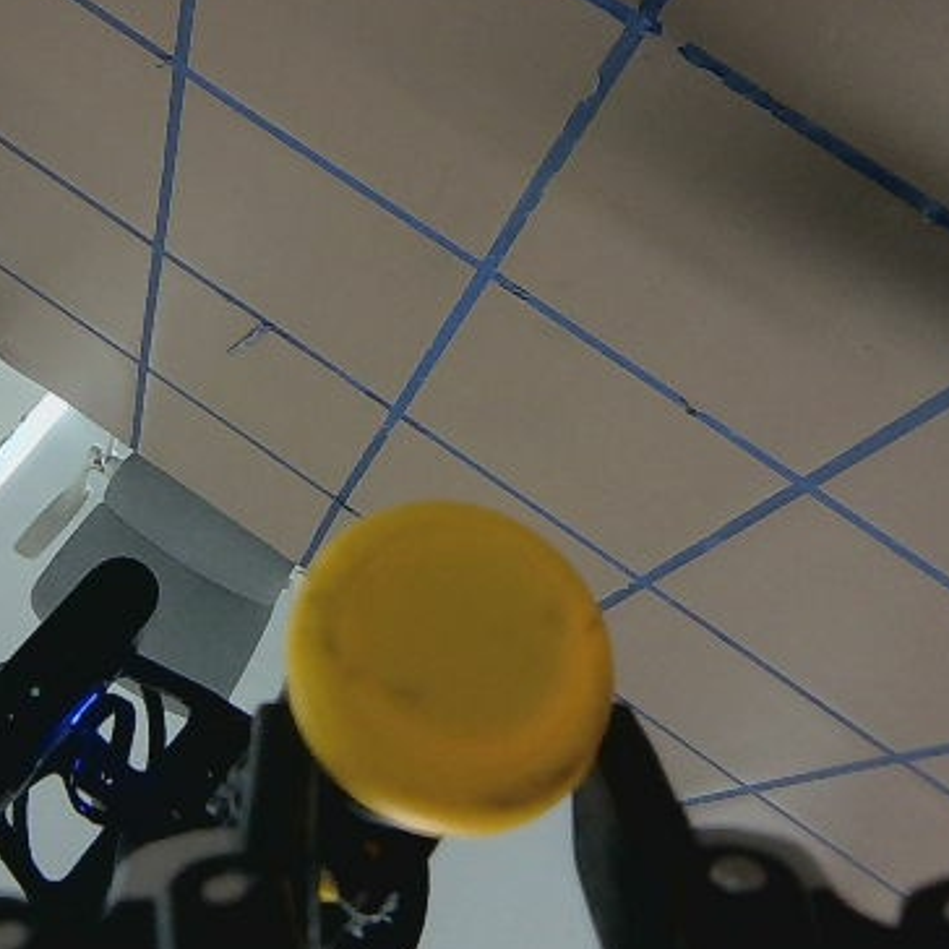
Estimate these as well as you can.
end effector lateral offset to the yellow button at pixel (447, 637): 0.1 centimetres to the left
the yellow button at pixel (447, 637) depth estimate: 14.7 centimetres
Up or down in image to aim the fingers at the yellow button at pixel (447, 637): up
